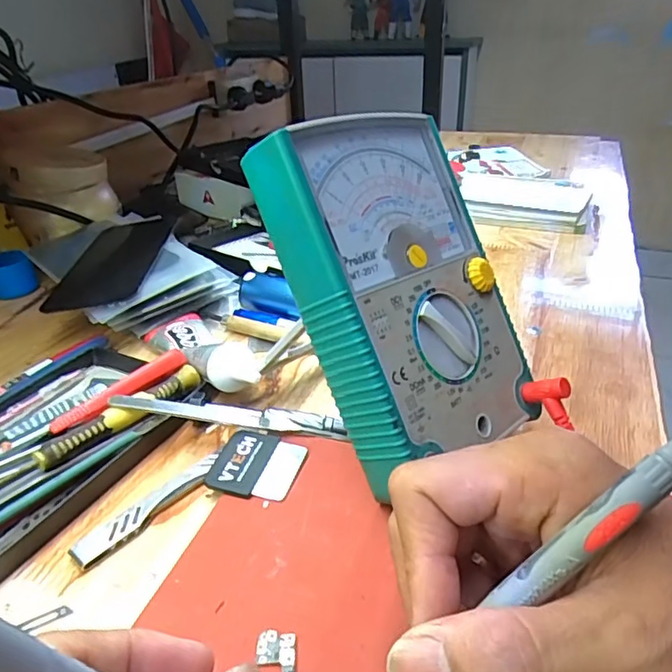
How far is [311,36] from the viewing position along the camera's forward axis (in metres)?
2.25

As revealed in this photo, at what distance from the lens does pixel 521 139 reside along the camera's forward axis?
93.1cm

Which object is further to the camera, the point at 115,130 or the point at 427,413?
the point at 115,130

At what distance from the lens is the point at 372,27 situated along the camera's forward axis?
2.21 m

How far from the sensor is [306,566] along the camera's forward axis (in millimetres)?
231

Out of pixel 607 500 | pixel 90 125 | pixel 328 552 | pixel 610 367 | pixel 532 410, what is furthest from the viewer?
pixel 90 125

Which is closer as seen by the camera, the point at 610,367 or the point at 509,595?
the point at 509,595

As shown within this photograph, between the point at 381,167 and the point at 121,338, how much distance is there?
0.24 metres

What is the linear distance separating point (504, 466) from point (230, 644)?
0.12 m

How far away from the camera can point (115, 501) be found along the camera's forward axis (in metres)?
0.27

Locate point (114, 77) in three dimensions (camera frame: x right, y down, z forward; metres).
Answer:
(-0.834, -0.971, 2.114)

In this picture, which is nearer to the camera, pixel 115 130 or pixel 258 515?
pixel 258 515

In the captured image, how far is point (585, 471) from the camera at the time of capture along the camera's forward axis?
0.15 m

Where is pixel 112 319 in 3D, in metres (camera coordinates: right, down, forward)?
(-0.147, -0.011, 0.370)

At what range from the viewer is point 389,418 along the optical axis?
22.7 centimetres

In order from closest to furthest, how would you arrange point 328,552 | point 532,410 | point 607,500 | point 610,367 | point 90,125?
point 607,500, point 328,552, point 532,410, point 610,367, point 90,125

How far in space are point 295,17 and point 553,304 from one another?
2.15 metres

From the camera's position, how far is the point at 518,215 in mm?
579

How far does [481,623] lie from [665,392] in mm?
1639

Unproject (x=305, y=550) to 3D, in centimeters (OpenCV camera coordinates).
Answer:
(-1.3, 9.1, 23.7)

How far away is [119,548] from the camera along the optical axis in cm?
25.0

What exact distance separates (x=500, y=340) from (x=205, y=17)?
8.285 feet

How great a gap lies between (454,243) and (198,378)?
0.16 m
